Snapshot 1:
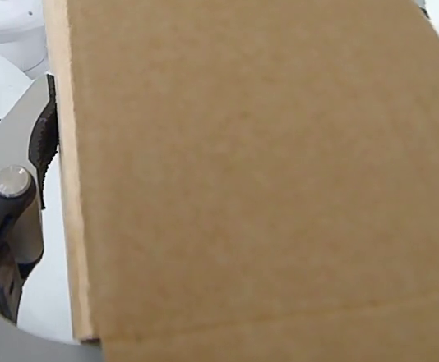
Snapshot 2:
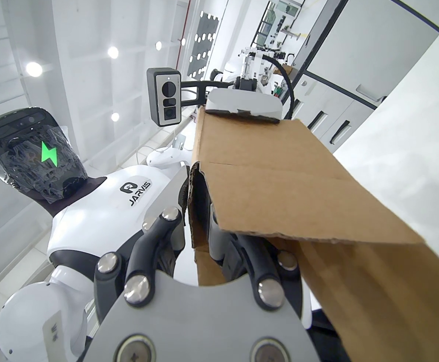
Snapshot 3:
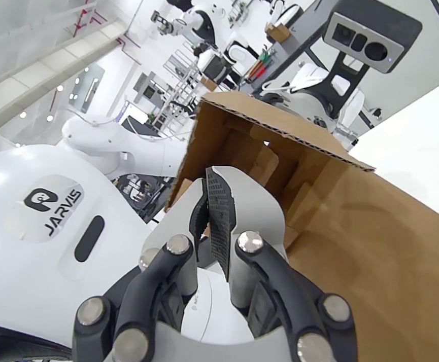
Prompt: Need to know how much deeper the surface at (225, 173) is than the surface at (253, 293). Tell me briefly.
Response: 27 mm behind.

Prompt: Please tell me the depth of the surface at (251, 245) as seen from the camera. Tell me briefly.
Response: That's 80 mm.

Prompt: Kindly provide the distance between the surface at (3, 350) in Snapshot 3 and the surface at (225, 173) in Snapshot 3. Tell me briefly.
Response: The distance is about 357 mm.

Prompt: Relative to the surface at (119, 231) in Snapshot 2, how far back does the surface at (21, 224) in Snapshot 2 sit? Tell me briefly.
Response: Approximately 3096 mm.

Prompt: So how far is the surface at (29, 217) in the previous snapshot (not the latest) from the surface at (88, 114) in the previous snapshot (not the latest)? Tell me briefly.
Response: It's about 2667 mm.

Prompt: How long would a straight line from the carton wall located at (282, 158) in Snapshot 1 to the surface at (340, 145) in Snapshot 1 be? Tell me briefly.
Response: My estimate is 12 mm.

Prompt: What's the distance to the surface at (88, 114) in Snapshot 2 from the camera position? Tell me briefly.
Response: The surface at (88, 114) in Snapshot 2 sits about 3963 mm away.

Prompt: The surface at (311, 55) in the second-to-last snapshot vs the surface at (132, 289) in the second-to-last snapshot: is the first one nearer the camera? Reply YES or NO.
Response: NO.

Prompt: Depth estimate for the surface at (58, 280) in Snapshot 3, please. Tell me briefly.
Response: It's roughly 284 mm from the lens.

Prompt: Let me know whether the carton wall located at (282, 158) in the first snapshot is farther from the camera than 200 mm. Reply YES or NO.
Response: NO.

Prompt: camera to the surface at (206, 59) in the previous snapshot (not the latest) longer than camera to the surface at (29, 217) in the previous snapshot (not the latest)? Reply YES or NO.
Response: YES.

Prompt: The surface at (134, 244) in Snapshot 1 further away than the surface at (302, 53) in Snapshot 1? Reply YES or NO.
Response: NO.

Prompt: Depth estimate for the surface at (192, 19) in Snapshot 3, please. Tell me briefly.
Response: 1825 mm or so.

